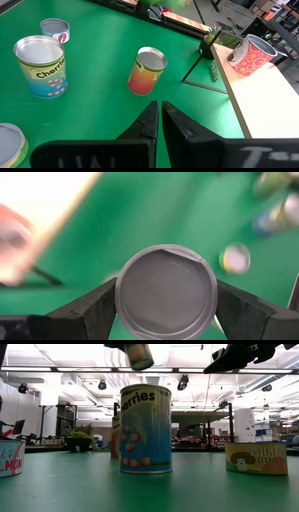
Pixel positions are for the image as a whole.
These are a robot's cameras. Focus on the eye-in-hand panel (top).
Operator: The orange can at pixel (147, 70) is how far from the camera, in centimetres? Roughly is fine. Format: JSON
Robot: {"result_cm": 31}
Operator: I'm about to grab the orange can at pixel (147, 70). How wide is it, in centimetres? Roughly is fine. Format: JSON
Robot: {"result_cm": 6}
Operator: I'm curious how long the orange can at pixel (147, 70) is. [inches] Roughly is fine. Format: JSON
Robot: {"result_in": 5}
